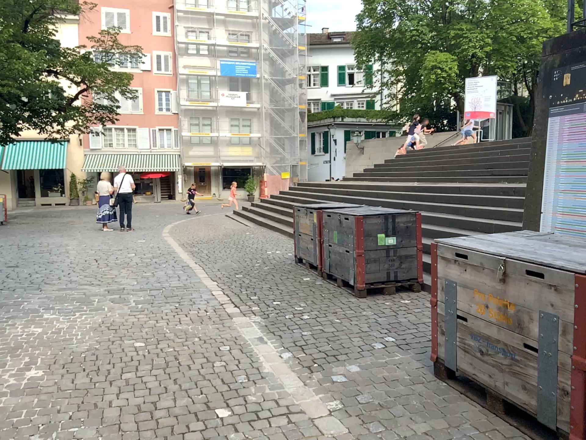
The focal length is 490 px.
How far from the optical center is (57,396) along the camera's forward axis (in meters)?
3.23

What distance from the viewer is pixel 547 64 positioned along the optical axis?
3.60 metres

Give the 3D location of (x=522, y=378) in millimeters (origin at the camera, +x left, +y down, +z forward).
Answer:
(-1243, 838, 2594)

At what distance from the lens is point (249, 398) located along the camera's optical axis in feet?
10.6

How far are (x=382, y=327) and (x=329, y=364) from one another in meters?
0.98

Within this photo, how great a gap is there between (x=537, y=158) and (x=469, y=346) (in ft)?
5.49

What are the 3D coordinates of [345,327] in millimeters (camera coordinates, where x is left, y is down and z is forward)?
(-547, 1020, 4637)

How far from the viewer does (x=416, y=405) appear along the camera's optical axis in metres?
3.06

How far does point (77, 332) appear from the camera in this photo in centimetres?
461

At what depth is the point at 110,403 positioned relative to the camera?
3.13 m

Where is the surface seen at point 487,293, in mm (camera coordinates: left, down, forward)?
(-1146, 419, 2803)

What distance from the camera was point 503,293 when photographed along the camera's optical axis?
2.68m

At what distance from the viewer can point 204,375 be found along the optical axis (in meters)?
3.61

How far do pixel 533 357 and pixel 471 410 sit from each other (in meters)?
0.66

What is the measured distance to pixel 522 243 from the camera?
9.74ft
